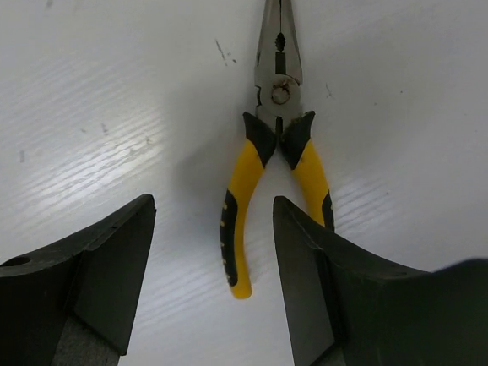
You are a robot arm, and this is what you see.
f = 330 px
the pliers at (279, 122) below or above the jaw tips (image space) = above
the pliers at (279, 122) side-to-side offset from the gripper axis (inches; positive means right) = 1.2
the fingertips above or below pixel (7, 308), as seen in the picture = above
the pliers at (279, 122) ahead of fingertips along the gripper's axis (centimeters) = 3.3
